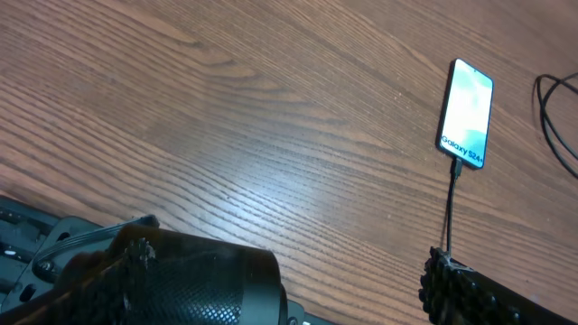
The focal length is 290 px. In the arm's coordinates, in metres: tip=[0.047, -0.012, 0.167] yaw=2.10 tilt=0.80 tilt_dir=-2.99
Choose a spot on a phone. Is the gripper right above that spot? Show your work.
Phone: at (464, 121)
Going straight down, the gripper lands at: (215, 252)
Gap right in the image ≈ 0.320 m
Gap up in the image ≈ 0.173 m
Image right, in the arm's axes = (cos(yaw), sin(yaw)) = (cos(2.10), sin(2.10)) = (-0.505, 0.863)
Image up, in the arm's axes = (-sin(yaw), cos(yaw)) = (-0.863, -0.505)
Move = gap right * image right + gap up * image up = 0.320 * (-0.505, 0.863) + 0.173 * (-0.863, -0.505) = (-0.311, 0.189) m
Target = tip + move = (0.047, -0.012) + (-0.311, 0.189) = (-0.264, 0.177) m
Distance to move = sqrt((-0.311)^2 + 0.189^2) = 0.364 m
Lined up (within 0.02 m)? 0.364 >= 0.02, so no
